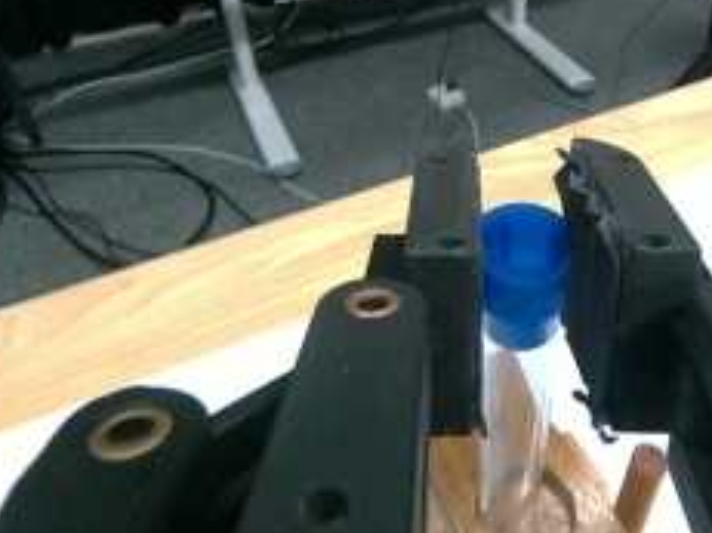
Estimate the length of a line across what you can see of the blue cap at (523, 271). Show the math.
Real size ≈ 2.0 cm
Endpoints: (523, 204), (523, 349)
Size in the image = 349 - 204 = 145 px
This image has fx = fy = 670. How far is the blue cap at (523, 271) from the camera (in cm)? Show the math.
Distance from the camera = focal length * real size / size in the image = 670 * 2.0 / 145 = 9.2 cm
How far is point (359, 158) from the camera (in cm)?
145.5
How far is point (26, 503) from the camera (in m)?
0.048
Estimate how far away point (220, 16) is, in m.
1.991
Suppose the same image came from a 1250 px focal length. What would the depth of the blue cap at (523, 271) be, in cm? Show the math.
Distance from the camera = focal length * real size / size in the image = 1250 * 2.0 / 145 = 17.2 cm
